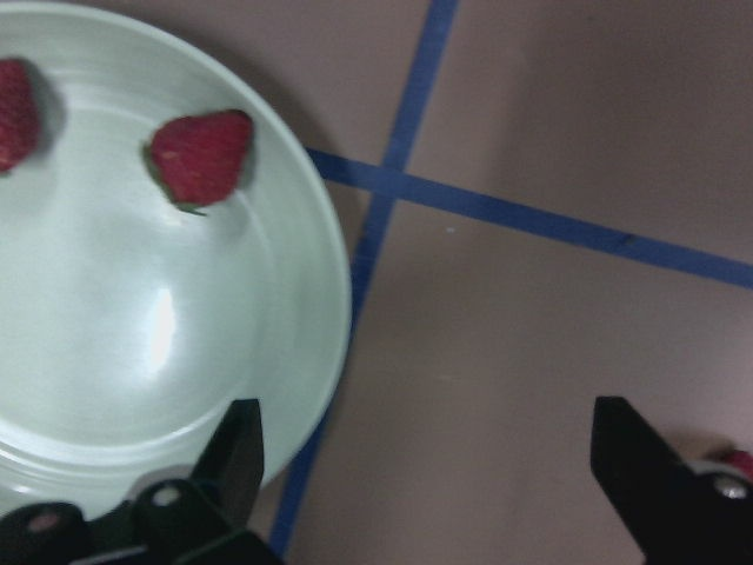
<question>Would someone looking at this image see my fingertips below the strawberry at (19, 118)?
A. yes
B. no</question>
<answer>A. yes</answer>
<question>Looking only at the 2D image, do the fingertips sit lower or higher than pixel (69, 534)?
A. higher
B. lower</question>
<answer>A. higher</answer>
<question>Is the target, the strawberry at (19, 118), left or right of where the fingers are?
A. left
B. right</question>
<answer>A. left</answer>
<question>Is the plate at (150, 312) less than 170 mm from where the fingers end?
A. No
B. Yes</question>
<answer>B. Yes</answer>
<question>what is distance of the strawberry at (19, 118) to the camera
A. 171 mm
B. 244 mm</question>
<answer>A. 171 mm</answer>
